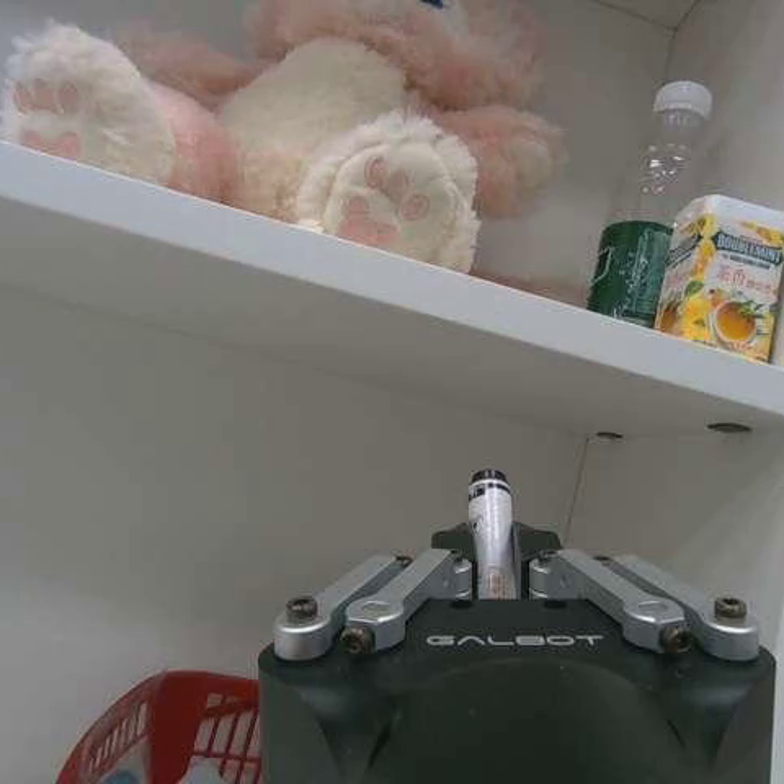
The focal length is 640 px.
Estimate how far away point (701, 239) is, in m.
0.279
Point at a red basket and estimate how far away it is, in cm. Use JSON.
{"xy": [191, 717], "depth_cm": 39.1}
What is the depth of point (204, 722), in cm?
39.7
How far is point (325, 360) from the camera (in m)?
0.392
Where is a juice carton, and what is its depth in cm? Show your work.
Location: (727, 253)
Endpoints: (668, 263), (777, 285)
Size in the image = sqrt((777 - 668)**2 + (285 - 263)**2) = 111 px
True size ~ 4.8 cm
Depth = focal length * true size / size in the image = 640 * 4.8 / 111 = 27.7 cm
